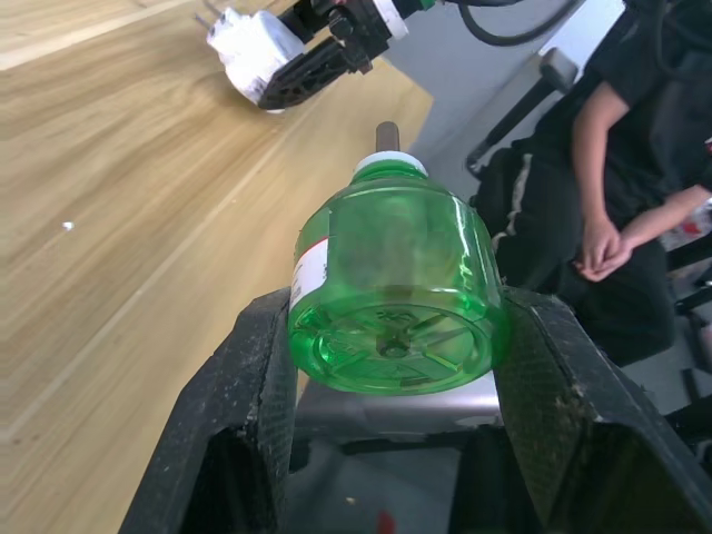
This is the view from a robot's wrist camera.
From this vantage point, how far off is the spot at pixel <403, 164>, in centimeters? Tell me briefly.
The z-distance from the camera to the spot at pixel <403, 164> is 10.9 cm.
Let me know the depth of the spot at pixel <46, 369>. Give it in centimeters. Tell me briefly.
The spot at pixel <46, 369> is at a depth of 17.5 cm.
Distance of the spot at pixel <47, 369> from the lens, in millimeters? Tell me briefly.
The estimated depth of the spot at pixel <47, 369> from the camera is 175 mm.
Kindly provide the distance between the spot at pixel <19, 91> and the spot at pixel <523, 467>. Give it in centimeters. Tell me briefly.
distance from the spot at pixel <19, 91> to the spot at pixel <523, 467> is roughly 29.3 cm
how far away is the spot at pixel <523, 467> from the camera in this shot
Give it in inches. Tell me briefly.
Relative to the camera, the spot at pixel <523, 467> sits at a depth of 3.0 in.
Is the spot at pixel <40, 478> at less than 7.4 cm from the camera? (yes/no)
No
